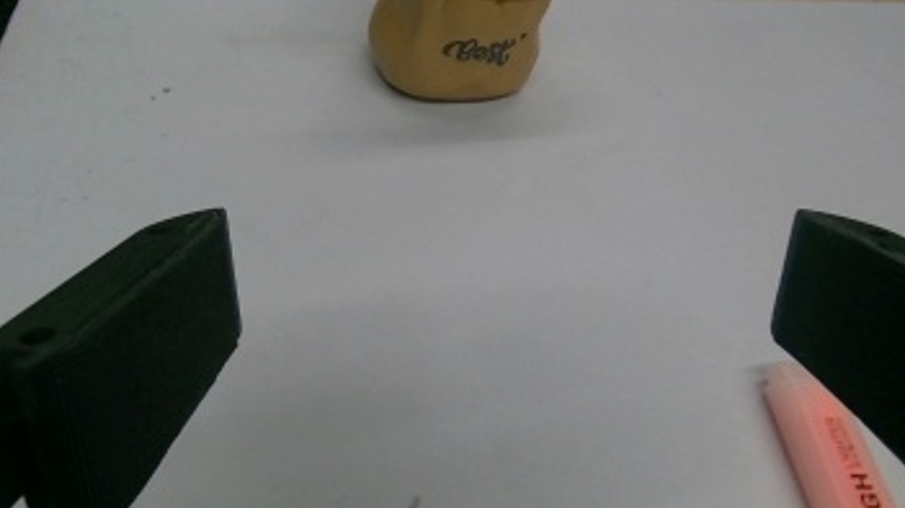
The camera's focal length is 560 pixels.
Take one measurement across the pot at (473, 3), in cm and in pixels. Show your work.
True size ≈ 7.9 cm
Opposite edges: (375, 9), (545, 9)
Size in the image = 545 - 375 = 170 px
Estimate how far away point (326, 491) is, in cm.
15.7
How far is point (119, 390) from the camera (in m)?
0.062
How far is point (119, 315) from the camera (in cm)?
6.2
